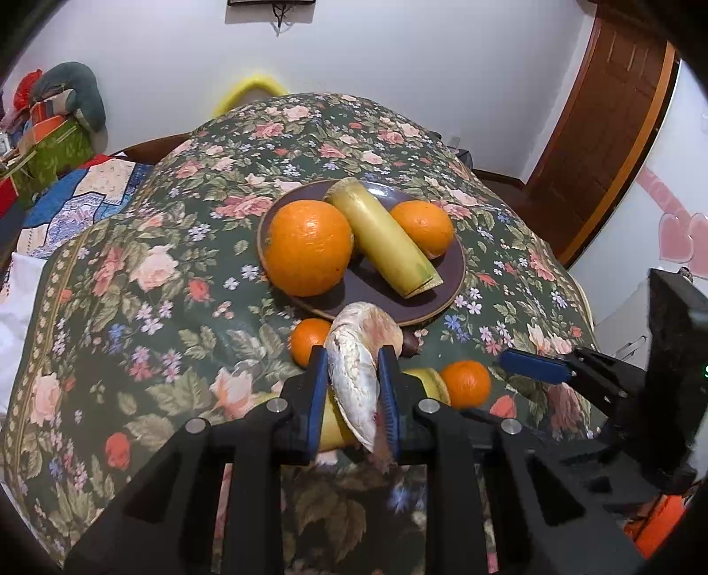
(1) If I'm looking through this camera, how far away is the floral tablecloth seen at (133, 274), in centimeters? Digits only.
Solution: 16.7
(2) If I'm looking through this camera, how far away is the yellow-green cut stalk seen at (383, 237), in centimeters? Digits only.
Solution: 20.1
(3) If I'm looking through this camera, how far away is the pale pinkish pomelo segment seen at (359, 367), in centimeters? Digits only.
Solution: 10.7
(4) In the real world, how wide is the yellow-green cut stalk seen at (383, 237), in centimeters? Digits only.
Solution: 3.5
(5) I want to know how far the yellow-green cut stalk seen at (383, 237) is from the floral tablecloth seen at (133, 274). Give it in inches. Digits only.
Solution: 8.1
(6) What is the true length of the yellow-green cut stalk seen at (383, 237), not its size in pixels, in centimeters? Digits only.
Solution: 10.9
